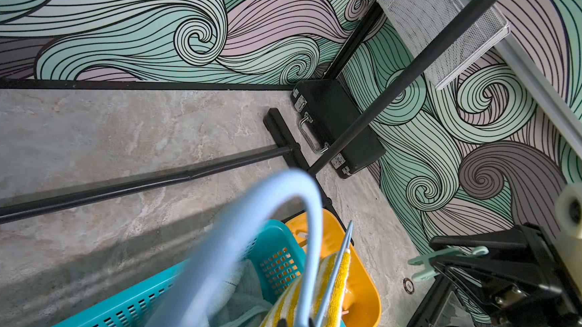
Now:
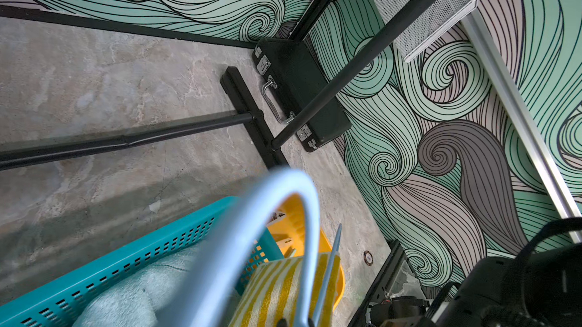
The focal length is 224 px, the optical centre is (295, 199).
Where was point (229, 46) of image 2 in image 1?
[271, 90]
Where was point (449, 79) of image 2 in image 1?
[487, 101]
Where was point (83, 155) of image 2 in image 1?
[158, 187]
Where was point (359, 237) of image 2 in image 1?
[397, 263]
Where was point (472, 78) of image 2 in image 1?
[513, 99]
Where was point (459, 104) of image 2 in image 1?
[501, 125]
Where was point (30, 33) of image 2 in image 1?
[129, 98]
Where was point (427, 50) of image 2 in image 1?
[461, 76]
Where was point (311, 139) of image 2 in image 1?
[345, 166]
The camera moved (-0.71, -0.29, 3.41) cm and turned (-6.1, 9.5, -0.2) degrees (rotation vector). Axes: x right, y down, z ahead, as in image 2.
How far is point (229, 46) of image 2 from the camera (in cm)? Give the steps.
Same point in image 1: (271, 90)
Lens distortion: small, but non-square pixels can throw off triangulation
Estimated depth ≈ 57.8 cm
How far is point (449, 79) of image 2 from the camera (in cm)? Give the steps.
Same point in image 1: (487, 101)
Lens distortion: small, but non-square pixels can throw off triangulation
Estimated depth ≈ 56.2 cm
